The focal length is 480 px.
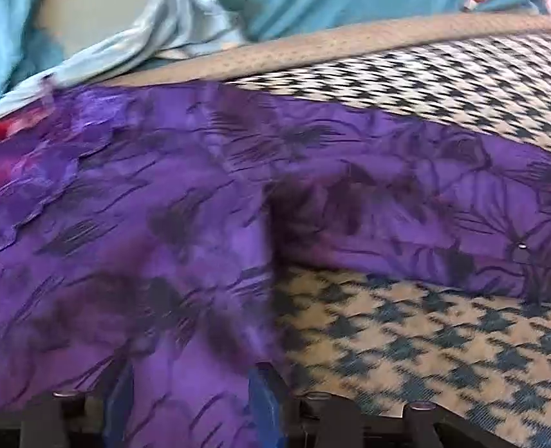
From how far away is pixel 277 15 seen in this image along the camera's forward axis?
1.473 ft

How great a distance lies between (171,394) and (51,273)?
0.12 meters

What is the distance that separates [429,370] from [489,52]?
34.3cm

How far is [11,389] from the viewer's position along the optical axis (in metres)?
0.21

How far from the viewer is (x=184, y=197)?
0.29 meters

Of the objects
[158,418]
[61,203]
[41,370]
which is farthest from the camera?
[61,203]

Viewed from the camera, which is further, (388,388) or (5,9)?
(5,9)

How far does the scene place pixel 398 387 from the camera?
199 millimetres

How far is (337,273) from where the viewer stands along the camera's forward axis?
25.4 cm

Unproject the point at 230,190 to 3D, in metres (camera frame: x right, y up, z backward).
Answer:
(-0.026, 0.020, -0.285)

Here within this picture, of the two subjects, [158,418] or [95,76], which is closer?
[158,418]

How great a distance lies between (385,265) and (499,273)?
2.36 inches

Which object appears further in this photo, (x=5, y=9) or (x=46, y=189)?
(x=5, y=9)

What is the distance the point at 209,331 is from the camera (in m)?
0.22

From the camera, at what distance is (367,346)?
217mm

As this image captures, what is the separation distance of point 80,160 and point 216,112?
109 millimetres

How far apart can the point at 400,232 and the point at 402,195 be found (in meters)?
0.03

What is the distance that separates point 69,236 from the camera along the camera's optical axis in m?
0.29

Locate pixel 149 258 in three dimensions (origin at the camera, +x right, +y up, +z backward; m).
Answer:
(-0.069, -0.019, -0.258)

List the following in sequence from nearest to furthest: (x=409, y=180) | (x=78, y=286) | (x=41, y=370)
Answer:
(x=41, y=370), (x=78, y=286), (x=409, y=180)

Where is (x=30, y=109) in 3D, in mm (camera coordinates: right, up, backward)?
(-225, 112, -400)

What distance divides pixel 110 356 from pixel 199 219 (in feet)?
0.30

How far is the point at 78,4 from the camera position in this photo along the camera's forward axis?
413 mm
